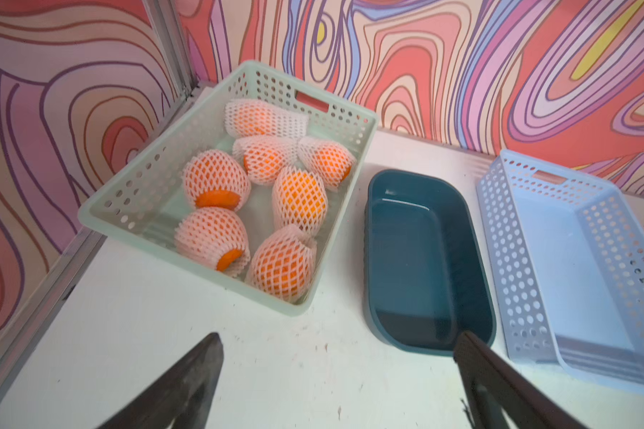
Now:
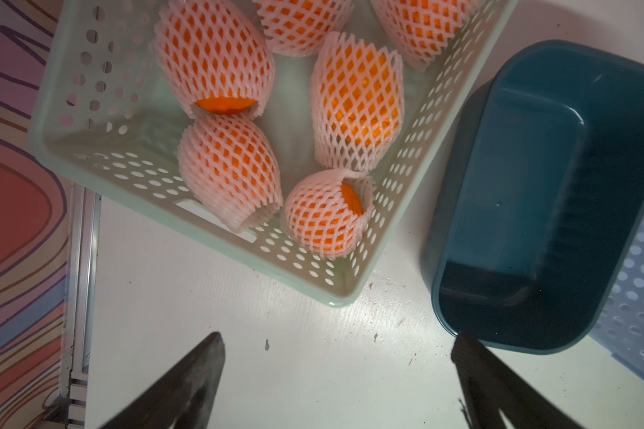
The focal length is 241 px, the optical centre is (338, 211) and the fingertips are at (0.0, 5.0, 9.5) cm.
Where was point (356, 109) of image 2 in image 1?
[299, 196]
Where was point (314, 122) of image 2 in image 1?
[274, 209]
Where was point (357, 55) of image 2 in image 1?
[298, 174]
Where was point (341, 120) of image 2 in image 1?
[291, 203]
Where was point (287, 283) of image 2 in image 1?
[254, 297]
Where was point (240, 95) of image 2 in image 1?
[231, 190]
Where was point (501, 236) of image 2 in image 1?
[417, 286]
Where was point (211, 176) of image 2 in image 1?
[203, 227]
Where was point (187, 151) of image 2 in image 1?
[188, 218]
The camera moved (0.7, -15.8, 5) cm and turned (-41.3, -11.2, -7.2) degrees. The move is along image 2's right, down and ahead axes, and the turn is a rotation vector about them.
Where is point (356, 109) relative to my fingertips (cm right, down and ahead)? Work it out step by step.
Match in image 1: (299, 196)
Lens distortion: small
With the camera's turn undone = (299, 196) rotated by (41.3, 11.2, 7.2) degrees = (360, -31)
Shift in y = -31 - 109 = -140 px
Pixels from centre = -31 - 211 = -242 px
Depth = (focal length × move down - pixels from centre × move ahead) / shift = (241 × (-15.8) - (-242) × 5) / (-140) = (-3807.8 - (-1210)) / (-140) = -2597.8 / (-140) = 18.6 cm
Right of the camera ≈ 1.4 cm
Down from the camera ≈ -7.4 cm
From the fingertips = (right, down, depth) - fingertips = (1.4, -7.4, 18.6) - (0.0, 5.0, 9.5) = (1.4, -12.4, 9.1) cm
Between the fingers? no
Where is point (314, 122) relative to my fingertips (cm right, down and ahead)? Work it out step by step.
Match in image 1: (274, 209)
Lens distortion: small
With the camera's turn undone = (274, 209) rotated by (41.3, 11.2, 7.2) degrees = (326, -9)
Shift in y = -9 - 122 = -131 px
Pixels from centre = -9 - 211 = -220 px
Depth = (focal length × move down - pixels from centre × move ahead) / shift = (241 × (-15.8) - (-220) × 5) / (-131) = (-3807.8 - (-1100)) / (-131) = -2707.8 / (-131) = 20.7 cm
Right of the camera ≈ -2.0 cm
Down from the camera ≈ -7.1 cm
From the fingertips = (right, down, depth) - fingertips = (-2.0, -7.1, 20.7) - (0.0, 5.0, 9.5) = (-2.0, -12.1, 11.2) cm
Between the fingers? no
